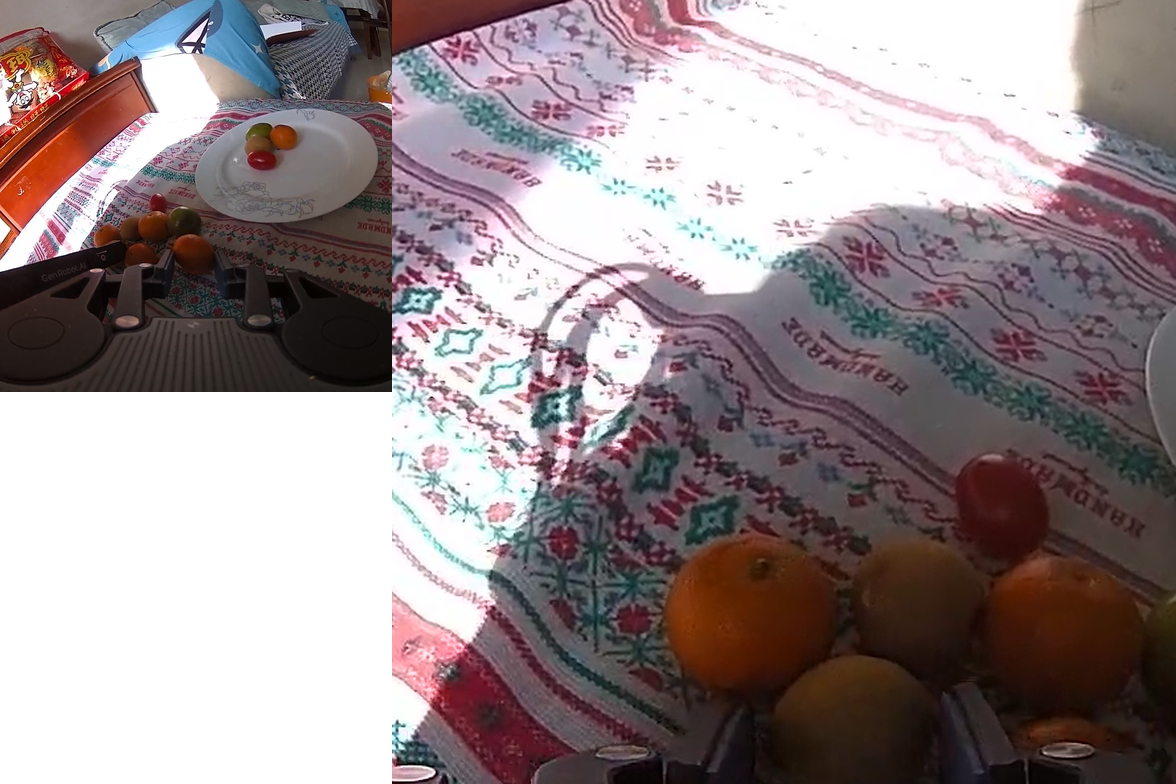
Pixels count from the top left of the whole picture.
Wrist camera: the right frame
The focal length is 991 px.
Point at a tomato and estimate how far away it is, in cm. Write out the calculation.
Pixel: (1001, 507)
Edge pixels: (956, 516), (1048, 503)
Span in the image = √((1048 - 956)² + (516 - 503)²) = 93 px
Real span ≈ 2.1 cm
Distance from the camera = focal length · real span / span in the image = 991 · 2.1 / 93 = 22.4 cm
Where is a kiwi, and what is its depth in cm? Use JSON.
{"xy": [854, 711], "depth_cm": 16.0}
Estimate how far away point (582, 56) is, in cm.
36.8
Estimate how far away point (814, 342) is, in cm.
26.7
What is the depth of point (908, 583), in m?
0.18
